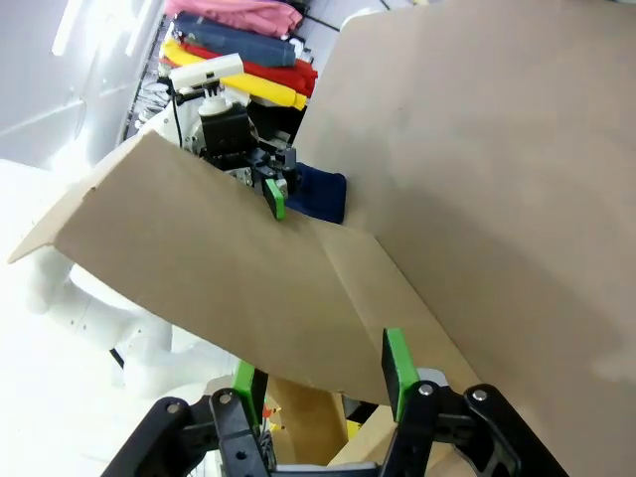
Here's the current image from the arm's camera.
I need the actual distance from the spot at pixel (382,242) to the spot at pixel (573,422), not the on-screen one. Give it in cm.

Around 27.1 centimeters

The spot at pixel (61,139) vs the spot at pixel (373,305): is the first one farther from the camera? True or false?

True

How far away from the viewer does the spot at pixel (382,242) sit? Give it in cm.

Around 38.9 centimeters

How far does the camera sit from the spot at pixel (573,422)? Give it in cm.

Around 15.1 centimeters

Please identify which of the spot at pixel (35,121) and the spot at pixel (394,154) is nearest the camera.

The spot at pixel (394,154)

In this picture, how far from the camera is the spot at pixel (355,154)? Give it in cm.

Around 50.1 centimeters

